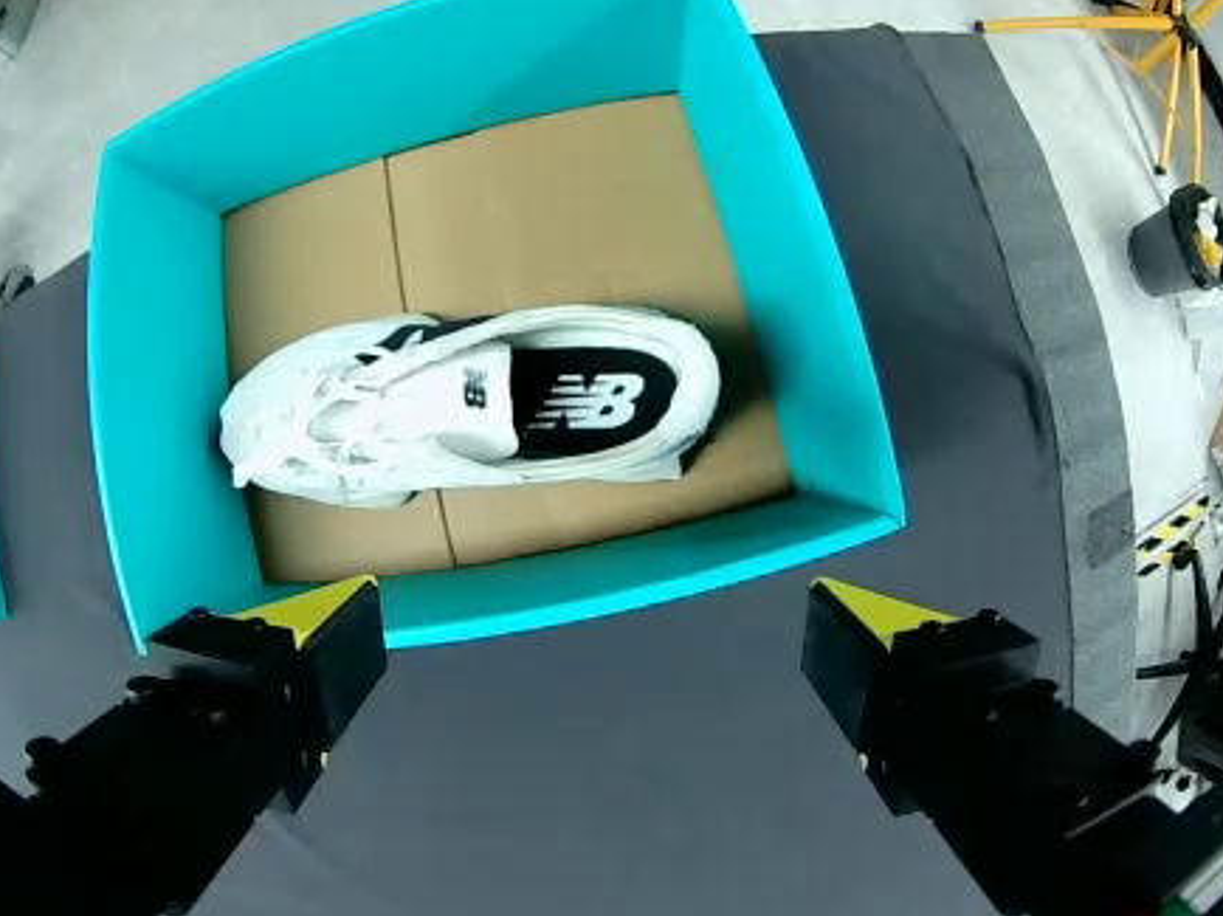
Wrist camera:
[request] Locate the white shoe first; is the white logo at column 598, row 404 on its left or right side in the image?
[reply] right
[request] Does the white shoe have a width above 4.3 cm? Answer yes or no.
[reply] yes
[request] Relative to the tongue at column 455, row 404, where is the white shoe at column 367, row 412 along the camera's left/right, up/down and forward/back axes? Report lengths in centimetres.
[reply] 4.7 cm to the left, then 0.5 cm down, then 0.8 cm forward
